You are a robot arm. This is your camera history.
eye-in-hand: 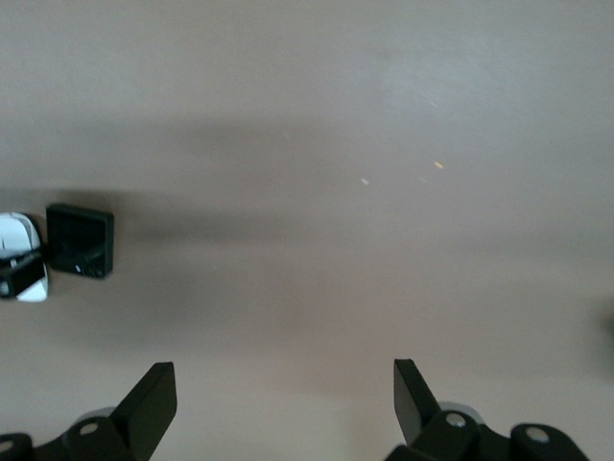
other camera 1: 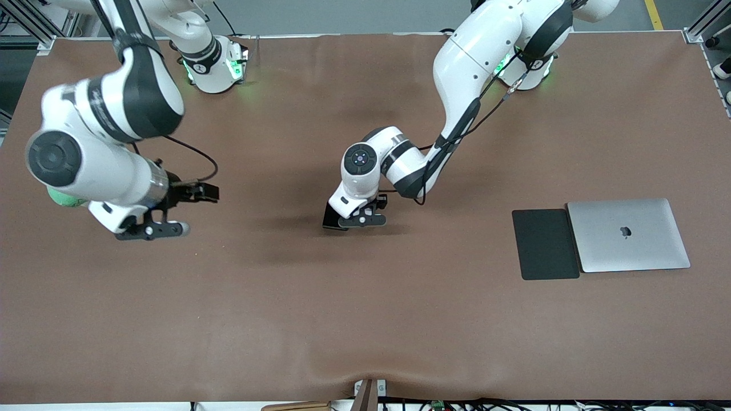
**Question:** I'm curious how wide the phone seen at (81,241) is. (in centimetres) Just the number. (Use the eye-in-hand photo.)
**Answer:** 8

